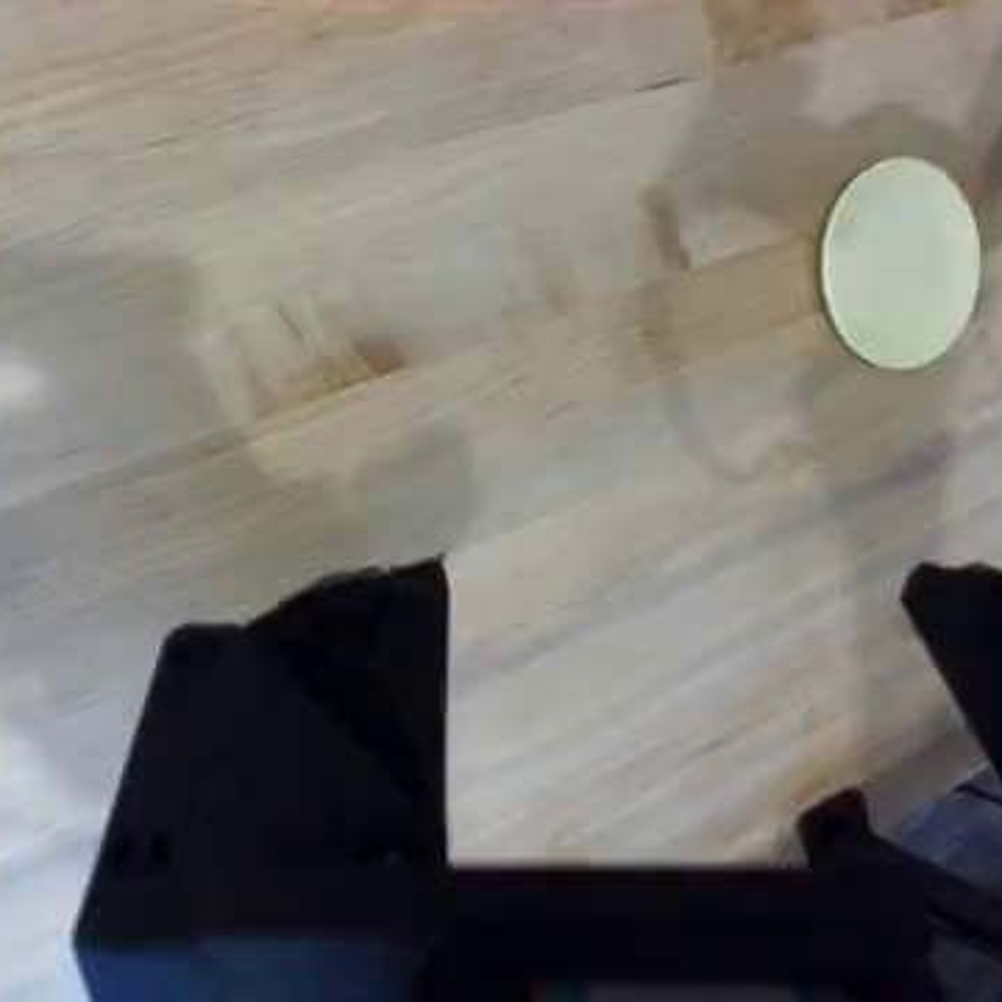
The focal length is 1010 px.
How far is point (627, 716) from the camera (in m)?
0.532
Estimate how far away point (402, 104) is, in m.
0.453
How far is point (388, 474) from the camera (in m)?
0.468
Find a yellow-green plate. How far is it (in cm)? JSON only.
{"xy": [897, 240], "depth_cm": 56.2}
